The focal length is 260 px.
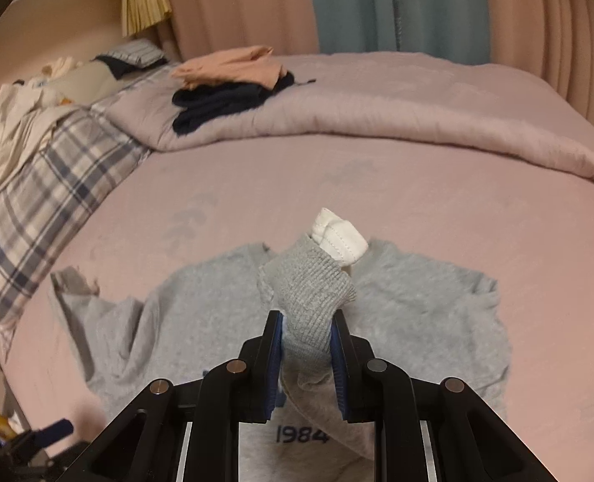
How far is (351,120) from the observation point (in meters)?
0.47

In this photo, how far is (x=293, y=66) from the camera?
821mm

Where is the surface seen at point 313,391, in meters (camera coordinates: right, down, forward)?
(0.009, 0.089, 0.134)

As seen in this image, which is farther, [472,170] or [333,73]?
[333,73]

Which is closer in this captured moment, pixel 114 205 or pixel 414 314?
pixel 414 314

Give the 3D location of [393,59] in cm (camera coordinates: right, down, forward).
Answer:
(36.5, -71.3, 76.7)

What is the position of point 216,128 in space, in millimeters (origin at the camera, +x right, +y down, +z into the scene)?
(-202, -281, 580)

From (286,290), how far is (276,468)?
0.539 ft

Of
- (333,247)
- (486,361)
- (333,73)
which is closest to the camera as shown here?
(333,247)

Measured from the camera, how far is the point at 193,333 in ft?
0.84

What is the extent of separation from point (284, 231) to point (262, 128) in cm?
33.0

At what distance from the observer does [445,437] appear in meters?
0.04

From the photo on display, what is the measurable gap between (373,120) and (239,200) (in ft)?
0.98

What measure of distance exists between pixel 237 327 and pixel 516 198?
449 mm

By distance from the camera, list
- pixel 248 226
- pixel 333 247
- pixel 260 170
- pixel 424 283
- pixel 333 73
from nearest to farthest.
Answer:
pixel 333 247
pixel 424 283
pixel 248 226
pixel 260 170
pixel 333 73

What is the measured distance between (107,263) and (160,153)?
0.44 meters

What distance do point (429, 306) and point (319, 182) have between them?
0.850ft

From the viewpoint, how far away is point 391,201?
342 mm

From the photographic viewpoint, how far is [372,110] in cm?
44.7

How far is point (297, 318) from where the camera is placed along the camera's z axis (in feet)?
0.35

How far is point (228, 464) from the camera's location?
0.131 ft

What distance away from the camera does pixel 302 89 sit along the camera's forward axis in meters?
0.55
